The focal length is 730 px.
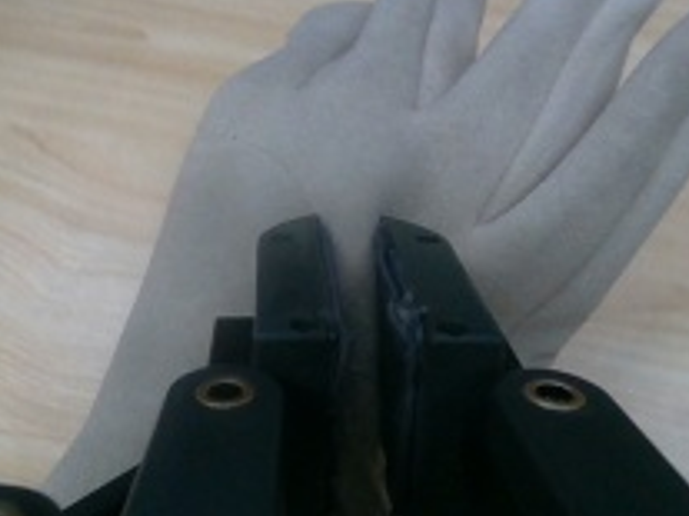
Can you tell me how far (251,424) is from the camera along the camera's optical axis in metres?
0.07

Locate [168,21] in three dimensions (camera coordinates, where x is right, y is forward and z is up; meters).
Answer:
(-0.070, 0.278, 0.093)

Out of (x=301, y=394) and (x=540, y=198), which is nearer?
(x=301, y=394)

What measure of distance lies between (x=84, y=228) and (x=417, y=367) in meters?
0.17

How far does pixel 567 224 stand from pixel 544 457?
0.245 feet

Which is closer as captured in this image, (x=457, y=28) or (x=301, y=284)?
(x=301, y=284)

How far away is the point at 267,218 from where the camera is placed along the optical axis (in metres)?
0.13

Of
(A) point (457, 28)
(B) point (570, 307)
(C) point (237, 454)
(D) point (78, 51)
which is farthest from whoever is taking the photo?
(D) point (78, 51)

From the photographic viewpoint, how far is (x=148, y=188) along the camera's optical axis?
0.762ft

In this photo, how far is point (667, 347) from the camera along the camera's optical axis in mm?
204

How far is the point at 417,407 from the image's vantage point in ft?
0.25

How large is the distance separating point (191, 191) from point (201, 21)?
16.3cm

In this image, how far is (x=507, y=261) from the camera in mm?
128

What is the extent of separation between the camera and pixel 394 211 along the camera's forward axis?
130 millimetres

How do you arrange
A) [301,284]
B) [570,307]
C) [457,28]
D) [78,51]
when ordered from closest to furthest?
[301,284], [570,307], [457,28], [78,51]

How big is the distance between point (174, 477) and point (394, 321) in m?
0.04

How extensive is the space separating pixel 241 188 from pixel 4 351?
4.28 inches

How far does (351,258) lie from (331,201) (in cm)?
1.5

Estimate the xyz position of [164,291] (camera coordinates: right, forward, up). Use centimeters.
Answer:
(-3.2, 12.7, -0.6)

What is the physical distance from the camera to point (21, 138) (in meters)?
0.24

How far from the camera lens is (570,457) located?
0.06m

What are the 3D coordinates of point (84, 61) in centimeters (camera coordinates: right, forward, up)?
(-9.9, 26.6, 7.5)

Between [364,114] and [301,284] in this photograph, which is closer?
[301,284]
